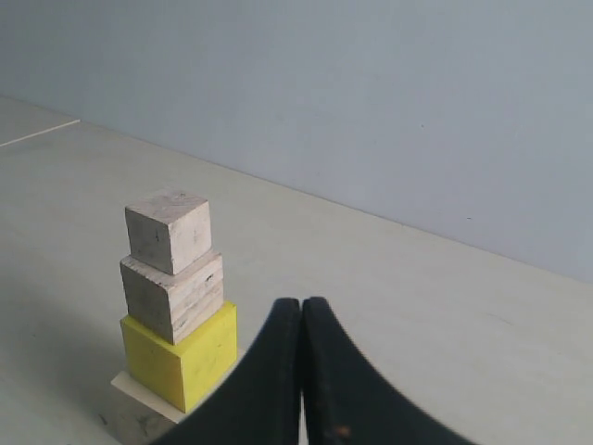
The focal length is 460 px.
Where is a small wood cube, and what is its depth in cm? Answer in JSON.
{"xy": [170, 235], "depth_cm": 28.4}
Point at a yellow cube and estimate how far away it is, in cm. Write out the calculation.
Position in the image: (182, 371)
Edges: (128, 368), (236, 352)
Apparent size = sqrt((236 - 128)^2 + (368 - 352)^2) = 109 px
Real size ≈ 8.2 cm
Distance = focal length * real size / apparent size = 460 * 8.2 / 109 = 34.6 cm
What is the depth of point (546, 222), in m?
0.62
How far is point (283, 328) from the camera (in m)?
0.10
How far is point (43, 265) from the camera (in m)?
0.58
